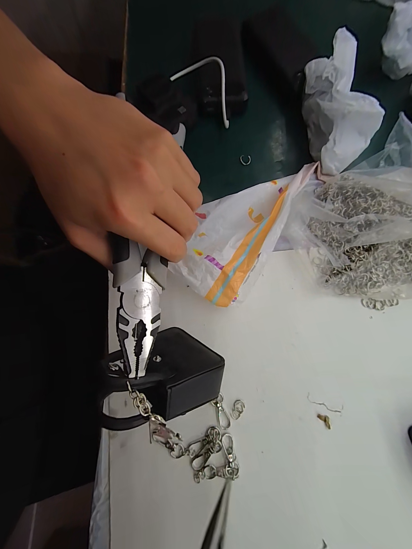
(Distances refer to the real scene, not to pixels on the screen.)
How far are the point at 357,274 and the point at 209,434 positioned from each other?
25.6 cm

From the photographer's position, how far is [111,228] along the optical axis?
123 mm

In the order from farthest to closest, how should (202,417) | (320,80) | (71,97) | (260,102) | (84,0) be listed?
(84,0) > (260,102) > (320,80) > (202,417) > (71,97)

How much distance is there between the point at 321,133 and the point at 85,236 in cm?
32.8

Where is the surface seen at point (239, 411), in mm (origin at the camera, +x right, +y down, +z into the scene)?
(38, 157, 239)

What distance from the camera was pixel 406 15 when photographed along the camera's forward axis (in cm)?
27.0

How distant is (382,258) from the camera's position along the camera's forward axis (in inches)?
10.04

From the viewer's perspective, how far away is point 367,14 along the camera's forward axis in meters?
0.371

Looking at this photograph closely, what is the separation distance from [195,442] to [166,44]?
1070mm

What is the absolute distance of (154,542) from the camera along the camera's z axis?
21.7cm

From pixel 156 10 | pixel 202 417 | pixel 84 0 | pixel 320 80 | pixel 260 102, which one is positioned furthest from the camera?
pixel 84 0

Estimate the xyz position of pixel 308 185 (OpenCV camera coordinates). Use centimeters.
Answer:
(14.1, -12.3, 28.7)

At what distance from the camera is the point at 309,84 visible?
0.275 m

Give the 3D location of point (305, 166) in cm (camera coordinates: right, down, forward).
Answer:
(12.9, -14.0, 27.0)

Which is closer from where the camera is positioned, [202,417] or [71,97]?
[71,97]

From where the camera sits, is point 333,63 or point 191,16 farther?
point 191,16

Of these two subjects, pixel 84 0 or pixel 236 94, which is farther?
pixel 84 0

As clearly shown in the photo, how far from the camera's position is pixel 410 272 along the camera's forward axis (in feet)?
0.848

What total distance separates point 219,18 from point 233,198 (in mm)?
747

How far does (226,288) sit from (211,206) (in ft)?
0.326

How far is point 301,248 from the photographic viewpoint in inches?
10.83

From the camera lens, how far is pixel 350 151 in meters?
0.266

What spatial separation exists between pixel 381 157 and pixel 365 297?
0.627 ft
